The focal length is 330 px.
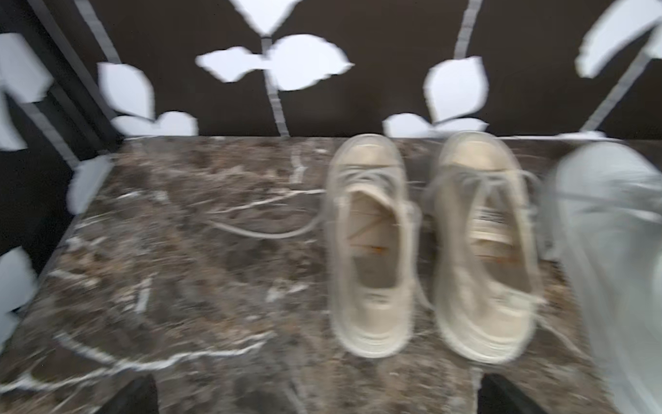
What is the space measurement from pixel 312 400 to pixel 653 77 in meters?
0.528

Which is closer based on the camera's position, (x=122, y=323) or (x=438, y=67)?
(x=122, y=323)

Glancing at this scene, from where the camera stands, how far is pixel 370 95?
1.514 ft

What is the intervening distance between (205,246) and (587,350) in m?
0.409

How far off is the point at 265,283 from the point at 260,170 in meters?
0.166

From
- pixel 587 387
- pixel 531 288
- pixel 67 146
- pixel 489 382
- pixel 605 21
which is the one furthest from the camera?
pixel 67 146

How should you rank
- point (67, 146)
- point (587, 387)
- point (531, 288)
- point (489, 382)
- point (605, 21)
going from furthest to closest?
point (67, 146) > point (605, 21) > point (587, 387) > point (531, 288) > point (489, 382)

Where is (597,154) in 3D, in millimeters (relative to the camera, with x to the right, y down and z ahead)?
(301, -56, 390)

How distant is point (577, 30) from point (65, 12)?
2.015 feet

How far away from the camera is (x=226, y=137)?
0.512 metres

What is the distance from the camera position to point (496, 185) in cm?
32.9

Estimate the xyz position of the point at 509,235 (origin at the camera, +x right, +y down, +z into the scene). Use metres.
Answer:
(0.171, 0.026, 0.328)

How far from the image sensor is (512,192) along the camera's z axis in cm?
32.0

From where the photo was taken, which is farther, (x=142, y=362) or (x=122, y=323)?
(x=122, y=323)

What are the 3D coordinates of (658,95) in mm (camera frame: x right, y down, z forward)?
(412, -132, 437)

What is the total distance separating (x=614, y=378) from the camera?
0.977 ft

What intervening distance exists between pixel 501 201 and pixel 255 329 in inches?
10.82

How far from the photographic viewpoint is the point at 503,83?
0.438 m

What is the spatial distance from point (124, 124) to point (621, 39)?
0.683 meters

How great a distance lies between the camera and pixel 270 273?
37.2 centimetres

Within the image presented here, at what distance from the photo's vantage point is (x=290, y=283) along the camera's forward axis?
364mm

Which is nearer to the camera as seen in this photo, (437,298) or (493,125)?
(437,298)

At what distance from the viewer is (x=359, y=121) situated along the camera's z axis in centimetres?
49.6
